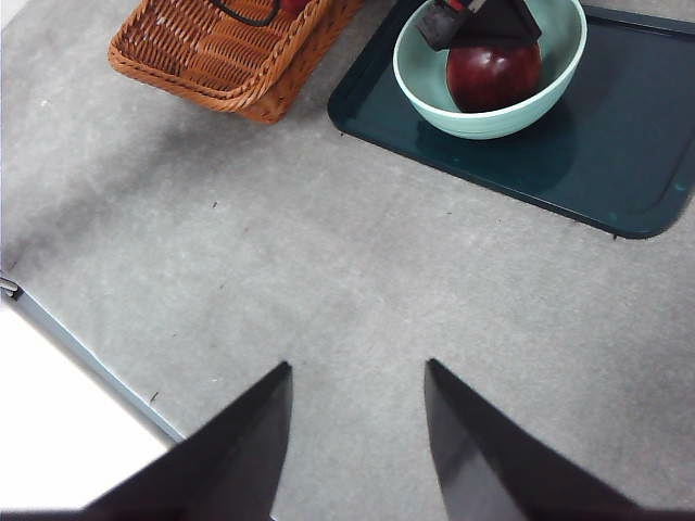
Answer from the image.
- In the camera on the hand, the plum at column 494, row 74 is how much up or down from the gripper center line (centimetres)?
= up: 6.9
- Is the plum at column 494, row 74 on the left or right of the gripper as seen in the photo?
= right
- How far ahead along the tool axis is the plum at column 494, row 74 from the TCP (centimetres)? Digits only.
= 23.2
